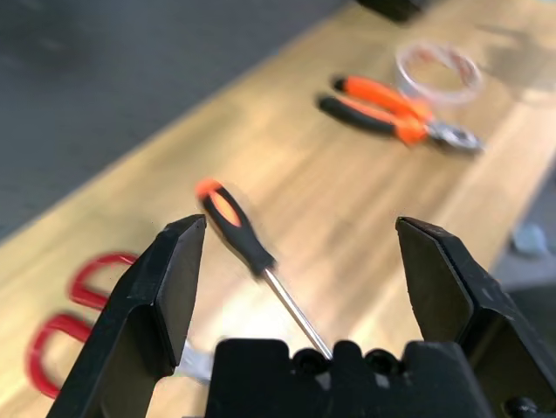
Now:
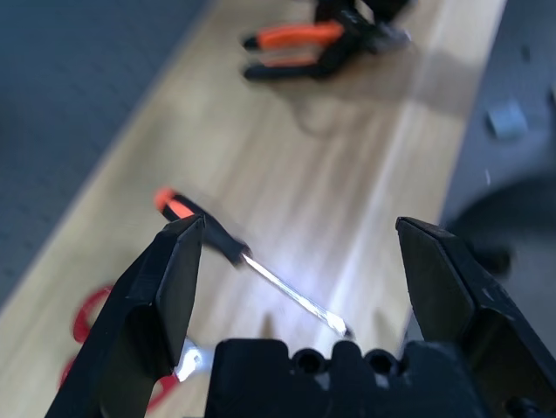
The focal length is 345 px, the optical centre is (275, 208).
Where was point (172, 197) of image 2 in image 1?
[216, 189]
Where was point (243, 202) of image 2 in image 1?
[282, 218]
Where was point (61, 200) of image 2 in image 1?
[106, 156]
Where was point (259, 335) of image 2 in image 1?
hidden
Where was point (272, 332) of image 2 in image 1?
hidden
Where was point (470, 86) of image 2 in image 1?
[533, 184]
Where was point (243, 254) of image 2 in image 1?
[267, 269]
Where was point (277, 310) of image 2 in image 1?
[285, 338]
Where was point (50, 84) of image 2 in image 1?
[146, 44]
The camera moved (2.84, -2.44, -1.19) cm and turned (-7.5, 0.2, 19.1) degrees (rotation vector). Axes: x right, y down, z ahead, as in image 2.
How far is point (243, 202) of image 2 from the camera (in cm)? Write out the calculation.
In image 1: (282, 218)
Lens distortion: small
Without the rotation = (282, 218) rotated by (7.5, -0.2, -19.1) degrees = (276, 171)
Disparity in x = 276 − 243 = 33 px
Pixels from centre = 276 − 275 = 1 px
Depth = (focal length × move right − pixels from centre × move ahead) ÷ disparity = (345 × 2.84 − 1 × (-1.19)) ÷ 33 = (979.8 − (-1.19)) ÷ 33 = 980.99 ÷ 33 = 29.7 cm
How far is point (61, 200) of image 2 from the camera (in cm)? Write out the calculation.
In image 1: (106, 156)
Lens distortion: small
Without the rotation = (106, 156) rotated by (7.5, -0.2, -19.1) degrees = (86, 170)
Disparity in y = 170 − 200 = -30 px
Pixels from centre = 170 − 208 = -38 px
Depth = (focal length × move down − pixels from centre × move ahead) ÷ disparity = (345 × (-2.44) − (-38) × (-1.19)) ÷ (-30) = (-841.8 − 45.22) ÷ (-30) = -887.02 ÷ (-30) = 29.6 cm
